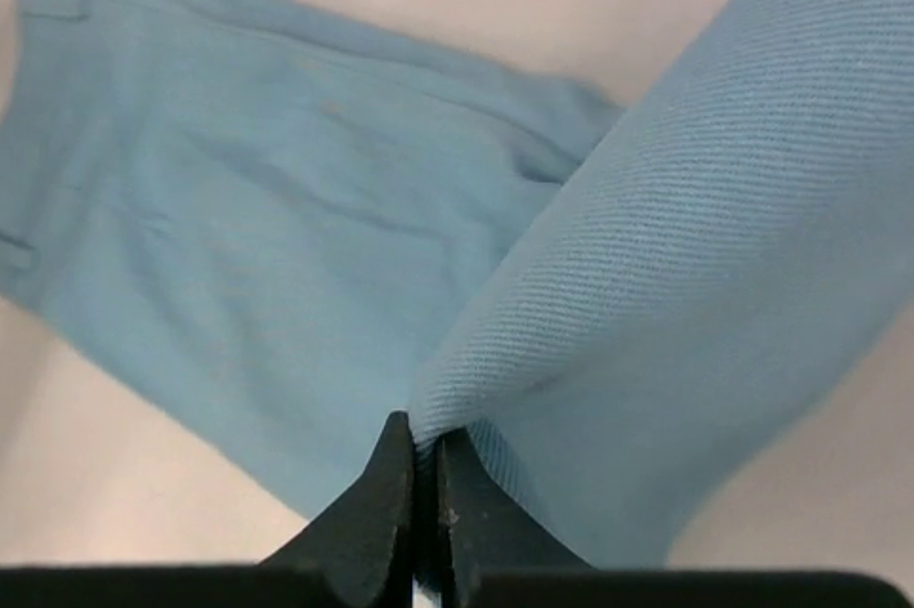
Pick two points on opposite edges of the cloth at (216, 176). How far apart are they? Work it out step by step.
Physical size ≈ 24.4 cm
Opposite edges: (88, 356), (333, 15)
Size in pixels = √((333 − 88)² + (356 − 15)²) = 420 px
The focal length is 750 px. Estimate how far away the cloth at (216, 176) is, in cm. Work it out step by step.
Depth = focal length × physical size / size in pixels = 750 × 24.4 / 420 = 43.6 cm
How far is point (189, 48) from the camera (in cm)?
41.4
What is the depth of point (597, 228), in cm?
12.7
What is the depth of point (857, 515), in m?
0.339
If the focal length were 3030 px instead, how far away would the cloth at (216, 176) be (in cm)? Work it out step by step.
Depth = focal length × physical size / size in pixels = 3030 × 24.4 / 420 = 176.0 cm
